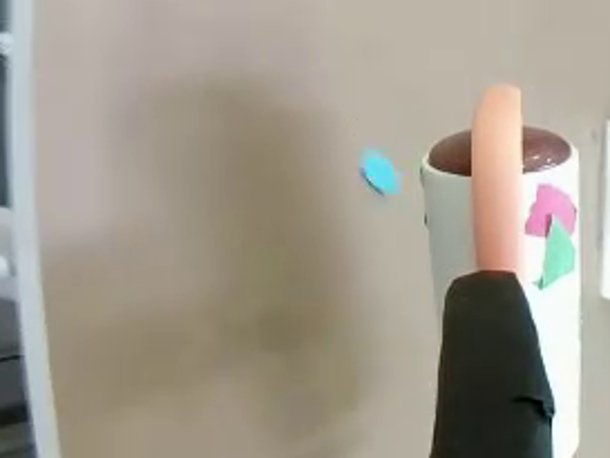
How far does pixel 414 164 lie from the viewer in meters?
0.317

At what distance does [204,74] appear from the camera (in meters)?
0.243

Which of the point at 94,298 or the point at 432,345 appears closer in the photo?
the point at 94,298

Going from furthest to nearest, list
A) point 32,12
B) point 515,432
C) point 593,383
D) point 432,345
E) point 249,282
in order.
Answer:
point 593,383 → point 432,345 → point 249,282 → point 32,12 → point 515,432

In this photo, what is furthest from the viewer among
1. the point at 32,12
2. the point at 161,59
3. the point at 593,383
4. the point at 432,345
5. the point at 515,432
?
the point at 593,383

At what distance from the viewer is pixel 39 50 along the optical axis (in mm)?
205

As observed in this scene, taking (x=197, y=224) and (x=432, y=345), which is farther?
(x=432, y=345)

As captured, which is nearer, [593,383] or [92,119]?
[92,119]

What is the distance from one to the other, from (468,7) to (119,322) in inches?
7.96

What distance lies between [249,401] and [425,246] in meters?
0.104

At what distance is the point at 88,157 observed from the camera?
0.218 m

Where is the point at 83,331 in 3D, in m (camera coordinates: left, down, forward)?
(0.062, 0.027, 0.219)

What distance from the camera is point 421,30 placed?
0.314 metres

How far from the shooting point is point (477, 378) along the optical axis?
13.8cm

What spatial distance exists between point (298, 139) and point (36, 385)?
0.383ft

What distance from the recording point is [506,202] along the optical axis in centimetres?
18.6

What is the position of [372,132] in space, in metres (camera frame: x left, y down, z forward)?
(-0.024, -0.036, 0.298)

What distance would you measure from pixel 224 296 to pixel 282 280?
2.5 cm

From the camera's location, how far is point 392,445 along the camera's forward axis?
318 millimetres

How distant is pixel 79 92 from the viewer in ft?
0.703

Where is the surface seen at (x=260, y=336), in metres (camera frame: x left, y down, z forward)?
(0.015, 0.035, 0.266)

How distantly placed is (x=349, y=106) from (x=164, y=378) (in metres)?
0.116

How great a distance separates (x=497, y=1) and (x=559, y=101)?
0.074m
